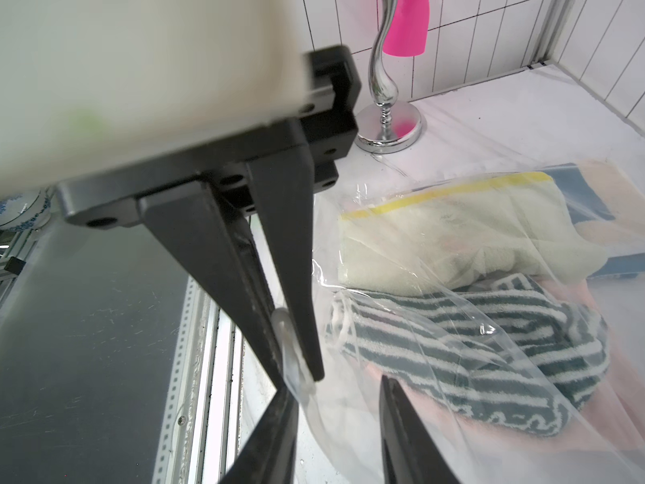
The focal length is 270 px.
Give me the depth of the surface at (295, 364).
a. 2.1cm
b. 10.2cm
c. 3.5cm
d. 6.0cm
b
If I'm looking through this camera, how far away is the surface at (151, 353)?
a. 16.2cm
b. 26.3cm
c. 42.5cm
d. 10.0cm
c
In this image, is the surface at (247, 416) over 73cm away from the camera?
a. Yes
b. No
b
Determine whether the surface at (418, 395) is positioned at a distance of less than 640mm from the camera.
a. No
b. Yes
b
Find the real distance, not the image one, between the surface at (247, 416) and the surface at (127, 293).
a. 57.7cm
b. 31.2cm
b
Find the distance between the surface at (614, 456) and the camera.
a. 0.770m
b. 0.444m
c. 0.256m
c
